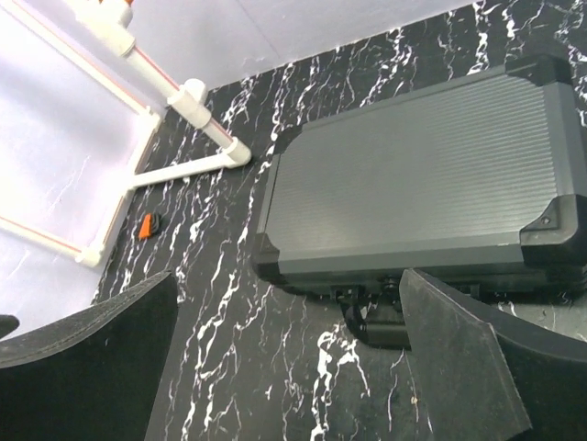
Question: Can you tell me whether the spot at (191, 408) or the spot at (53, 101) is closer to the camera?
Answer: the spot at (191, 408)

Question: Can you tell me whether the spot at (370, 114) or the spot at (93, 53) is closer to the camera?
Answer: the spot at (370, 114)

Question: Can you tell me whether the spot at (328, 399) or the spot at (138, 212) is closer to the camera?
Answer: the spot at (328, 399)

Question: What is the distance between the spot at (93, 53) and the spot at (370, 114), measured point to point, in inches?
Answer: 28.3 inches

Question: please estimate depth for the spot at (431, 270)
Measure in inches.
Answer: 13.8 inches

